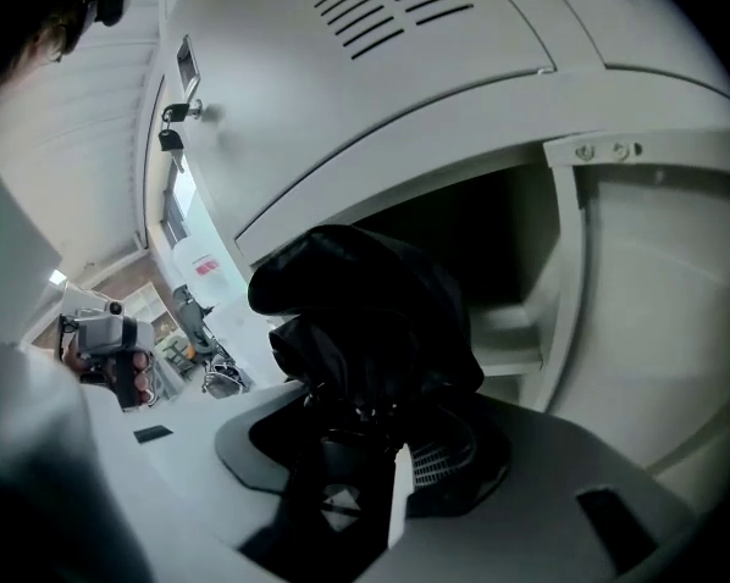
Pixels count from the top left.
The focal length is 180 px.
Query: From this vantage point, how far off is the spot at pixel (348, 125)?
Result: around 7.1cm
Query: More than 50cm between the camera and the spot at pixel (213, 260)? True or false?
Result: true
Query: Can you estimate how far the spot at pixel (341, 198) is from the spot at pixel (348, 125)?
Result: around 3.8cm
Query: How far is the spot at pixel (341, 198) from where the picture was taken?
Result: around 9.4cm
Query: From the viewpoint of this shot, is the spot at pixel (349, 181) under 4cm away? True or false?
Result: false
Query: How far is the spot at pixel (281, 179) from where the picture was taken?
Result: around 10.2cm
